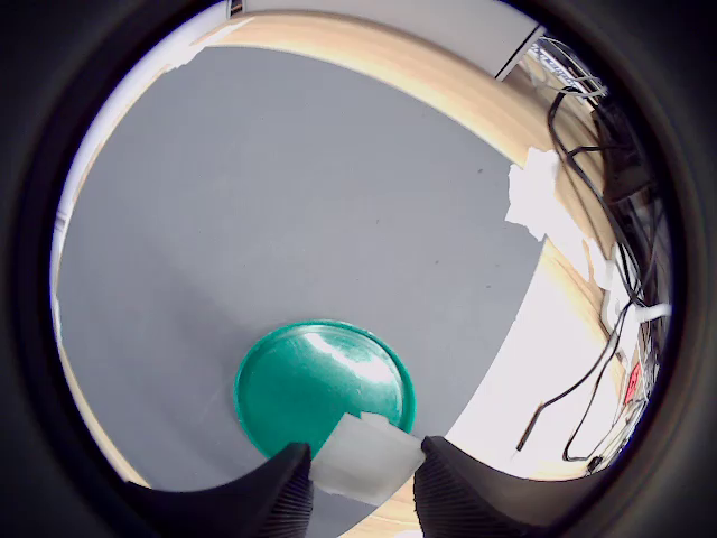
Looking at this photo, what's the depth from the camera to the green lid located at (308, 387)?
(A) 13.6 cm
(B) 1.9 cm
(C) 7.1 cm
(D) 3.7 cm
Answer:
(A)
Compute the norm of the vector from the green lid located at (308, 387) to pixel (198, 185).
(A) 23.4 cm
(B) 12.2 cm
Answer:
(B)
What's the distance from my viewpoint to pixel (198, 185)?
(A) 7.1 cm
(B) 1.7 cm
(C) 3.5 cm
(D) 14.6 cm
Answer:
(D)
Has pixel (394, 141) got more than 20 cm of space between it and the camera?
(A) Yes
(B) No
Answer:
(B)
